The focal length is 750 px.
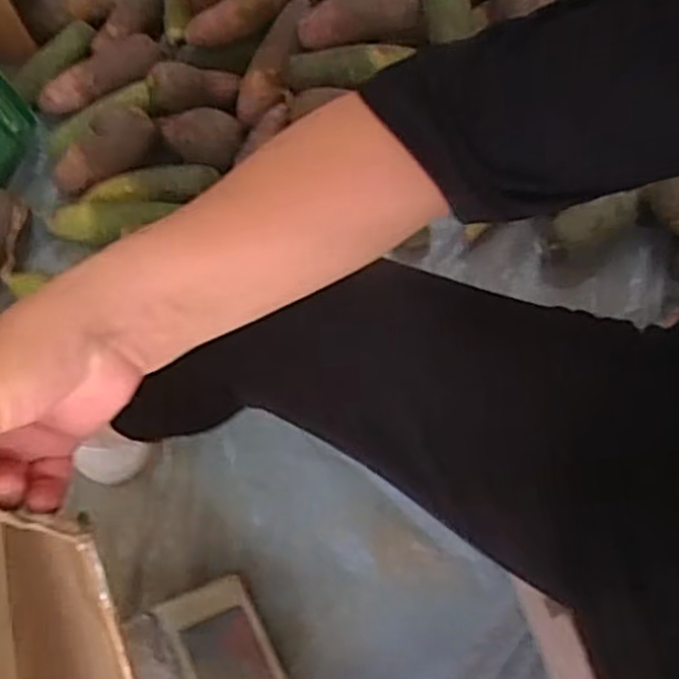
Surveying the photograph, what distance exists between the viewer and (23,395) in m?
0.297

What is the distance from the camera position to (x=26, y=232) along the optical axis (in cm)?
92.6

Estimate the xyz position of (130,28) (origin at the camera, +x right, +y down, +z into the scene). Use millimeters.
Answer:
(-302, -449, 1043)

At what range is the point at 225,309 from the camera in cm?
34.6

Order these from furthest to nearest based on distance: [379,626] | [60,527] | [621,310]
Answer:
1. [621,310]
2. [379,626]
3. [60,527]

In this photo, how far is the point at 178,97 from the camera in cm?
94.7

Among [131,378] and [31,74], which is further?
[31,74]

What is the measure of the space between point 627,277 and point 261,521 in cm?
52.4

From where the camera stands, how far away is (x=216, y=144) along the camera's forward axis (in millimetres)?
948

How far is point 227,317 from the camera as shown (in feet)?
1.149

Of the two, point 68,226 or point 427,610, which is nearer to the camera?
point 427,610

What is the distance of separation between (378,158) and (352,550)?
1.799ft

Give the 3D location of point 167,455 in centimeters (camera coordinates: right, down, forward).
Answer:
(-19.1, 12.6, 84.1)

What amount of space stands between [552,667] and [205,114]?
0.739m

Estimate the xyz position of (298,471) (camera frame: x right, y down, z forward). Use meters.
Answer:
(-0.045, 0.142, 0.835)

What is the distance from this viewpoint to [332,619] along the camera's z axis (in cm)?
77.8

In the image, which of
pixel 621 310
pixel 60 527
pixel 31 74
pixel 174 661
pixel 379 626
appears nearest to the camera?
pixel 60 527

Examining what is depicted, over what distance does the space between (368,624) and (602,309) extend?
1.532 feet

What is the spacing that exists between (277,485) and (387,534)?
0.423 ft

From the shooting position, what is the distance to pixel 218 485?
0.829 m

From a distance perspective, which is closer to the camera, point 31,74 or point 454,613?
point 454,613

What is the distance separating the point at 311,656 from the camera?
76.6cm

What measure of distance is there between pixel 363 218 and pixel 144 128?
677 millimetres
